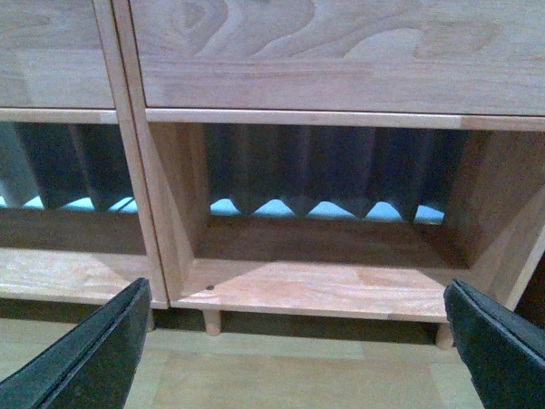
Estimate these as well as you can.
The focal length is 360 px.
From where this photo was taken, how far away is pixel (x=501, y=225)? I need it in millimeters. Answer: ~606 mm.
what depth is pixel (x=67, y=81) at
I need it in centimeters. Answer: ~44.5 cm.
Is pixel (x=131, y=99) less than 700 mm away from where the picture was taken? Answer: Yes.
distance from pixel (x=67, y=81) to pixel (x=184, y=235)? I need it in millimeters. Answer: ~322 mm.
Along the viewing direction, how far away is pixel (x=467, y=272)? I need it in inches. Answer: ~28.9 in.
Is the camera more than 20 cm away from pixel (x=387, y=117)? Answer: Yes.
